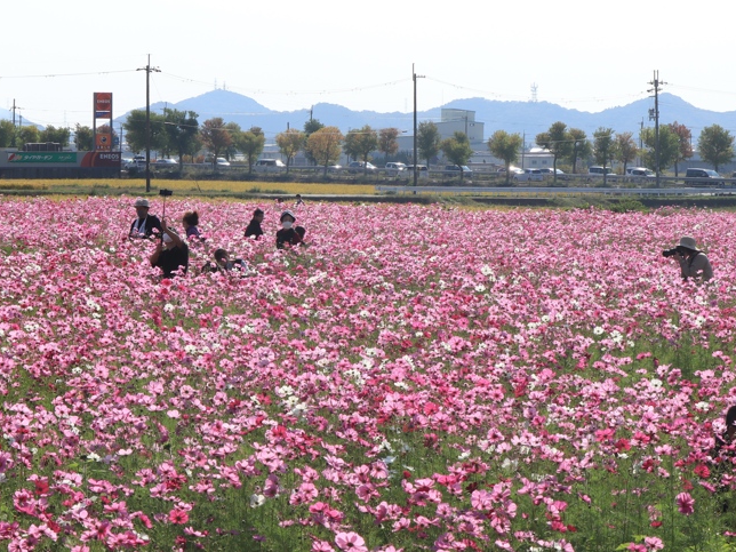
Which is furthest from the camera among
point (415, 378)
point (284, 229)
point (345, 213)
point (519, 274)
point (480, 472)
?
point (345, 213)

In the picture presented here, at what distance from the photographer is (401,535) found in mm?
6182

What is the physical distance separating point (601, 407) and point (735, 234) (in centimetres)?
1669

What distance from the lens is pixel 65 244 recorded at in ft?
63.8

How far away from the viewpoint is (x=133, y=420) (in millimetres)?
6512

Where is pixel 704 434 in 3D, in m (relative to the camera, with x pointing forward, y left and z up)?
(6.64, -1.96, -0.93)

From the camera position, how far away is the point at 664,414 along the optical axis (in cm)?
689

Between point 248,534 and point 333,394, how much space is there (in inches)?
55.5

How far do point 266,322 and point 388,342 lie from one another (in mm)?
1332

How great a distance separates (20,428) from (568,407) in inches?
132

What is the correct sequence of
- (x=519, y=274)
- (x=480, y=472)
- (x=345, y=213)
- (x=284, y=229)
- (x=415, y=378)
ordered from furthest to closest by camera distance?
(x=345, y=213), (x=284, y=229), (x=519, y=274), (x=415, y=378), (x=480, y=472)

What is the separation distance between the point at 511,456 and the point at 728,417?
1.34 meters

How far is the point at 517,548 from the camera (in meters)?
5.92

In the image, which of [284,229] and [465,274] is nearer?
[465,274]

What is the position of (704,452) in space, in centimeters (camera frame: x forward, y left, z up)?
(654, -193, -101)

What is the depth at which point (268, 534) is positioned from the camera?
20.0 ft

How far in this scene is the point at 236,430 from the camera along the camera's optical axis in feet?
20.6

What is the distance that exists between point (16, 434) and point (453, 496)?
96.0 inches

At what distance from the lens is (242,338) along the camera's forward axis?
34.2 feet

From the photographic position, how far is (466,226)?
25871 mm

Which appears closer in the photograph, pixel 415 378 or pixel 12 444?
pixel 12 444

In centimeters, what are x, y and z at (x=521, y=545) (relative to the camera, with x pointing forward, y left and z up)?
(605, -82, -143)

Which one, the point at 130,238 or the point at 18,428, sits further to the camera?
the point at 130,238
